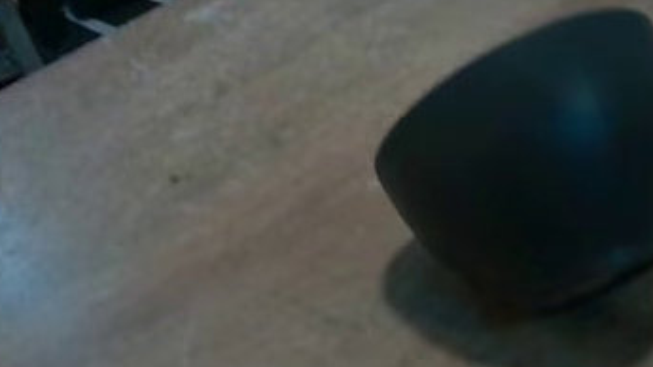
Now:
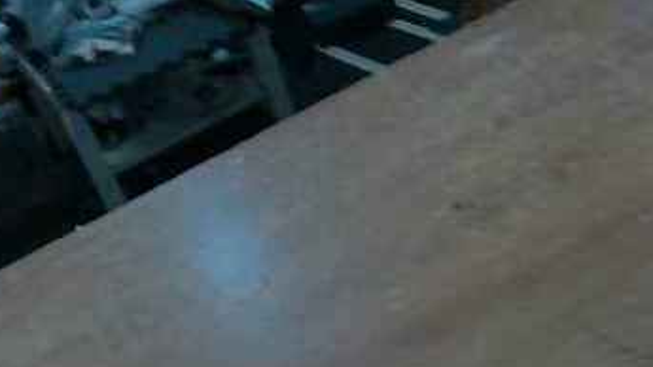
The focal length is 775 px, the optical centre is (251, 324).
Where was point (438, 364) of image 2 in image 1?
[150, 352]
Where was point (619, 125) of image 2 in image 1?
[330, 91]
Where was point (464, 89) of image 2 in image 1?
[184, 56]
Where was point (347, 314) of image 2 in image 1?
[55, 305]
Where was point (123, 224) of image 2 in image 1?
out of view
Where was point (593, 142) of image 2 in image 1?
[306, 109]
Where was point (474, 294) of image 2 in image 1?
[188, 273]
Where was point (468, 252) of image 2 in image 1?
[183, 228]
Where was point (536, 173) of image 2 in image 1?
[252, 141]
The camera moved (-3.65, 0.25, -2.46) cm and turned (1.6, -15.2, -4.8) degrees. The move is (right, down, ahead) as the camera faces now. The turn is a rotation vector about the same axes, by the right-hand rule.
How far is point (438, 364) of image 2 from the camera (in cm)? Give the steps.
In image 1: (150, 352)
Lens distortion: small
With the camera's turn undone = (150, 352) rotated by (-1.6, 15.2, 4.8) degrees = (354, 374)
Parallax in x = 354 − 438 = -84 px
Pixels from centre = 354 − 251 = 103 px
Depth = (focal length × move right − pixels from centre × move ahead) / parallax = (775 × (-3.65) − 103 × (-2.46)) / (-84) = (-2828.75 − (-253.38)) / (-84) = -2575.37 / (-84) = 30.7 cm
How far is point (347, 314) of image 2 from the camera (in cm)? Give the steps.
In image 1: (55, 305)
Lens distortion: small
With the camera's turn undone = (55, 305) rotated by (-1.6, 15.2, 4.8) degrees = (266, 320)
Parallax in x = 266 − 347 = -81 px
Pixels from centre = 266 − 251 = 15 px
Depth = (focal length × move right − pixels from centre × move ahead) / parallax = (775 × (-3.65) − 15 × (-2.46)) / (-81) = (-2828.75 − (-36.9)) / (-81) = -2791.85 / (-81) = 34.5 cm
